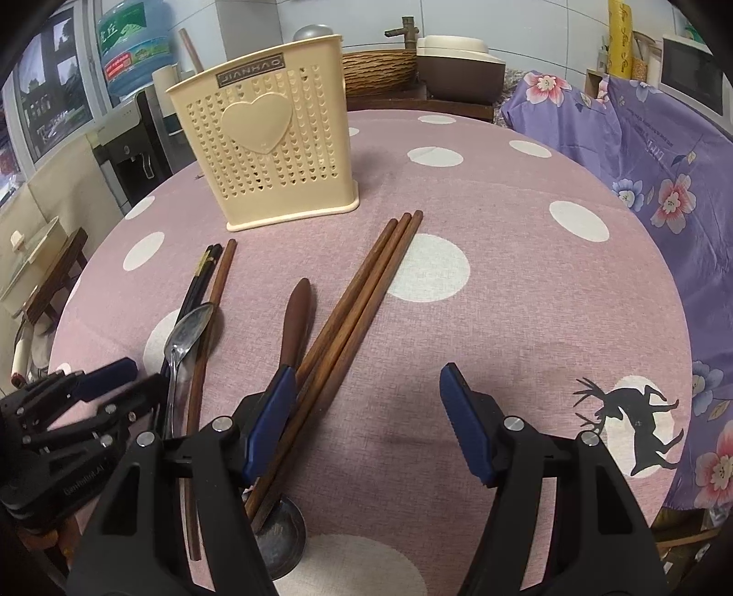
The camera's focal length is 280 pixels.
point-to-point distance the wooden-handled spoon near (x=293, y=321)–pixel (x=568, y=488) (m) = 0.159
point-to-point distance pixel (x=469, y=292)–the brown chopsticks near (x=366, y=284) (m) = 0.068
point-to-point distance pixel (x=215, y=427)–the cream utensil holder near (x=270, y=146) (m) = 0.204
